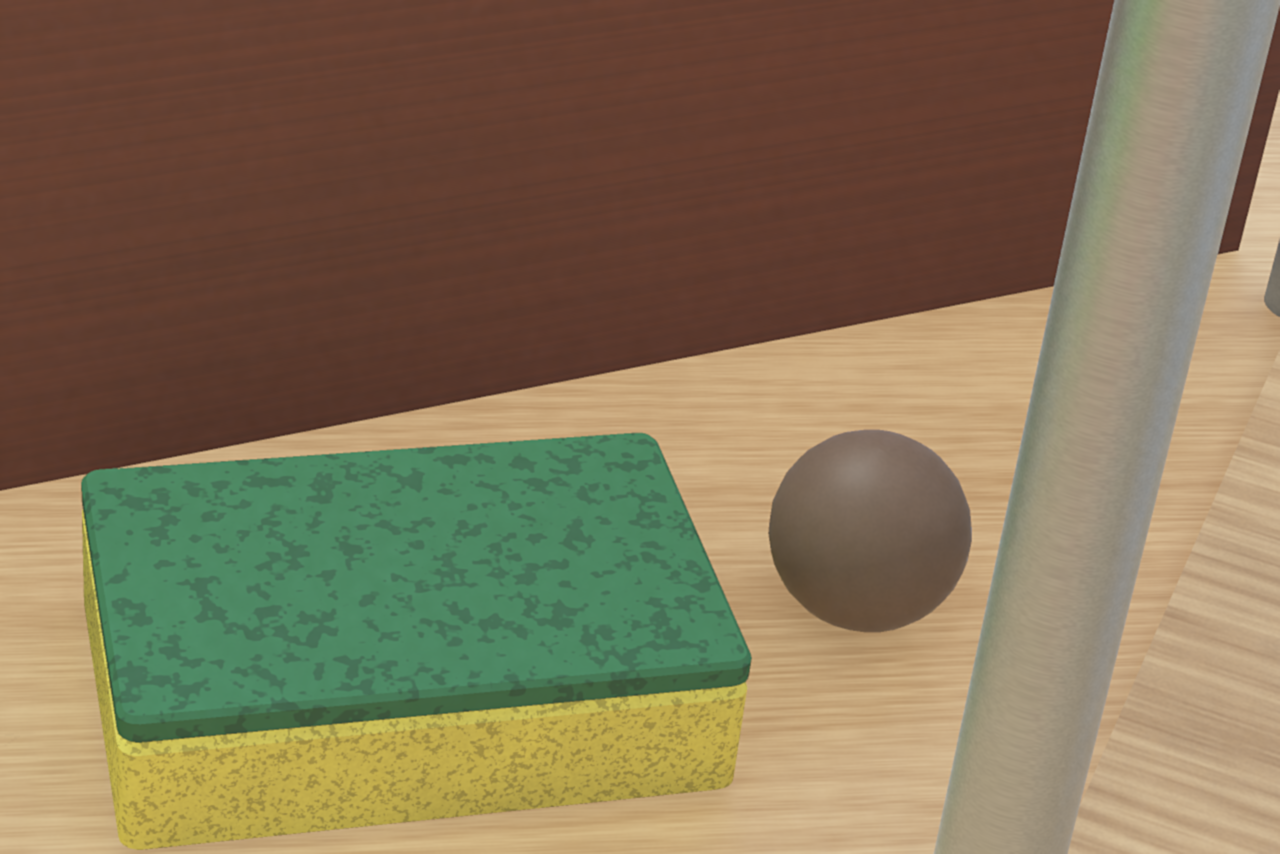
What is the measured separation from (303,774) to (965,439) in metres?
0.194

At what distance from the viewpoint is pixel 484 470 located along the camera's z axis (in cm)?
52.9

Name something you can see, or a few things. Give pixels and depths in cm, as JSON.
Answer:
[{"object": "sponge", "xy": [403, 637], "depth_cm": 48.6}]

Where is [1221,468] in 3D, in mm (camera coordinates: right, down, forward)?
(128, 9, 610)

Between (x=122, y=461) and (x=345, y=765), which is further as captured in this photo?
(x=122, y=461)

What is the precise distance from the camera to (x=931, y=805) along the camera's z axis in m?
0.510

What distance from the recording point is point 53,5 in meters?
0.506

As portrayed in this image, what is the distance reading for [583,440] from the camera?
540mm

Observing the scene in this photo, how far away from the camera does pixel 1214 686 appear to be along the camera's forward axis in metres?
0.537

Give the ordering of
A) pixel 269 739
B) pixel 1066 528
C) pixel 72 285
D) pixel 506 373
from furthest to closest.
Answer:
1. pixel 506 373
2. pixel 72 285
3. pixel 269 739
4. pixel 1066 528

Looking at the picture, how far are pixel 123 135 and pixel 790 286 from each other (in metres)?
0.168

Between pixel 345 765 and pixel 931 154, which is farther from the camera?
pixel 931 154

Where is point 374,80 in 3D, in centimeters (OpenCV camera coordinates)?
(-5.2, -6.8, 54.7)

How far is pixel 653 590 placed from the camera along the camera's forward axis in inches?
19.82

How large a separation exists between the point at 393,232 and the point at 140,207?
56 mm

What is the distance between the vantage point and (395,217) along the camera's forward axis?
1.862ft

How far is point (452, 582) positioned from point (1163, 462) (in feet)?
0.579

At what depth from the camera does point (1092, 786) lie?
1.671 feet
